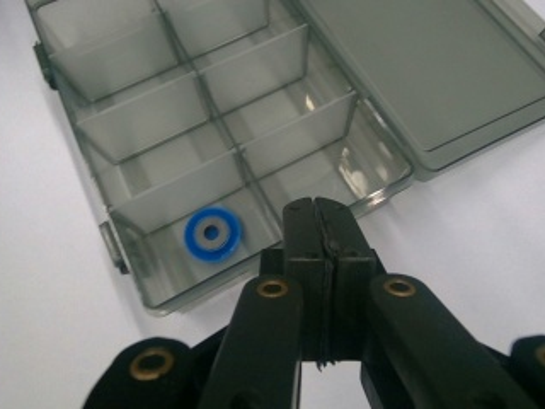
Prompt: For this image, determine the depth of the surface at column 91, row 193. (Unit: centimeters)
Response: About 21.3 cm

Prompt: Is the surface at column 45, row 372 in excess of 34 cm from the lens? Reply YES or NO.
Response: NO

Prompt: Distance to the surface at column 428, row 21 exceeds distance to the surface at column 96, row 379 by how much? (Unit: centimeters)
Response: About 6.2 cm

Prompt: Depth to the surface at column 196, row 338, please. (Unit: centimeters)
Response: About 18.3 cm

